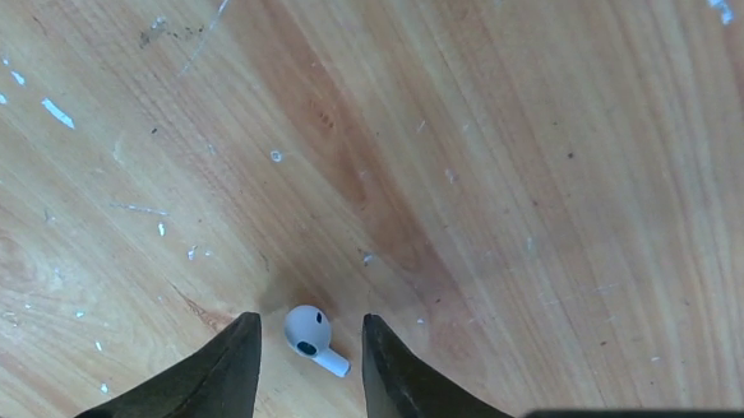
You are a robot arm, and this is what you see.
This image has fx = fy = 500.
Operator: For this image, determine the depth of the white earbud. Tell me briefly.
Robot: 15.0 centimetres, roughly.
